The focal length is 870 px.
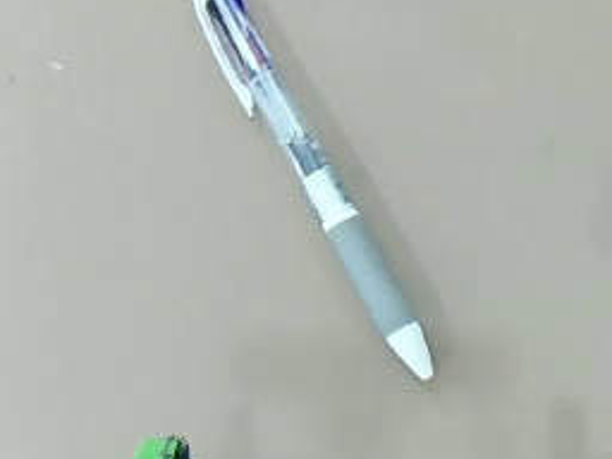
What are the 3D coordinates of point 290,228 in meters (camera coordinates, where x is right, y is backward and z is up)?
(-0.005, -0.258, 0.000)

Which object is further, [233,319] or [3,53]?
[3,53]

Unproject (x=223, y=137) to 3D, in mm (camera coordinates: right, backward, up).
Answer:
(-26, -266, 28)

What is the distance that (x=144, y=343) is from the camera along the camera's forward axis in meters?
0.27

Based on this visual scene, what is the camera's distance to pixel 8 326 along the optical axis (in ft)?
0.92

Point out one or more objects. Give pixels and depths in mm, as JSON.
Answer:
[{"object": "loose pen", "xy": [304, 168], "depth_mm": 250}]

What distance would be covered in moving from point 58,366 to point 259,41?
0.400 feet

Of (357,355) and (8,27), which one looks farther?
(8,27)

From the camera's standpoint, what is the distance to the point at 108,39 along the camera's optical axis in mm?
280

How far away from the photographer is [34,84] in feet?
0.94

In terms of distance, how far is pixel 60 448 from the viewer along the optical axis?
0.27 m

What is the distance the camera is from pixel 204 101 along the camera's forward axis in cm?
26.9

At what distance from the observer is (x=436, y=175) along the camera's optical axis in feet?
0.82

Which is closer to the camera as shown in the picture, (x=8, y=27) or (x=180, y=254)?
(x=180, y=254)

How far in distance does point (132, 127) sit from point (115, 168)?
0.01m

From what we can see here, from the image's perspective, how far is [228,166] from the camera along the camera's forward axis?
0.27 m

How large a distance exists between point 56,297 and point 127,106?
66 mm

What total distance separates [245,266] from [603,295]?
10.6 cm
